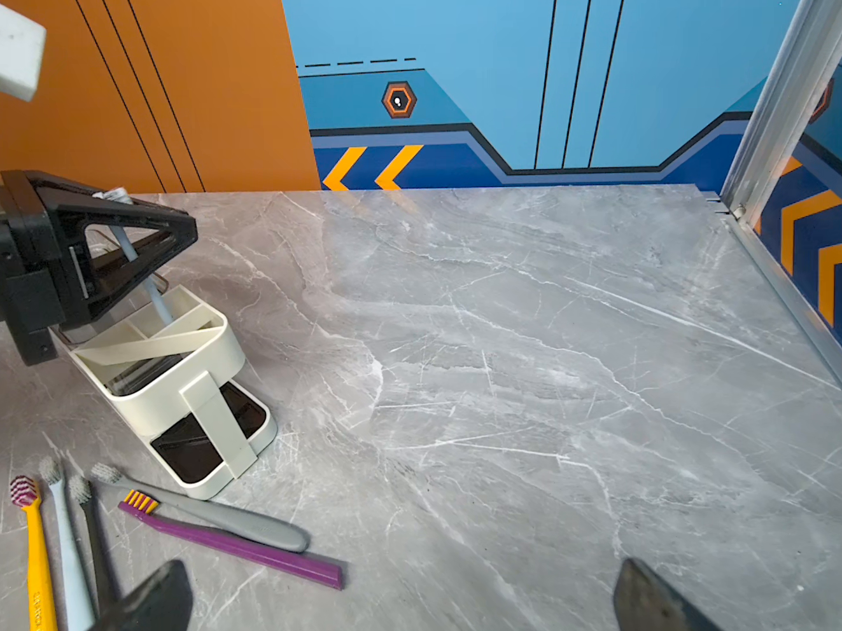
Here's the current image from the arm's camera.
(1) Depth to the pale blue toothbrush at column 160, row 305, please.
1. 56.1 cm
2. 30.2 cm
3. 104.4 cm
Solution: 2. 30.2 cm
(2) Does the end effector have to travel left to line up with the pale blue toothbrush at column 160, row 305?
1. Yes
2. No
Solution: 1. Yes
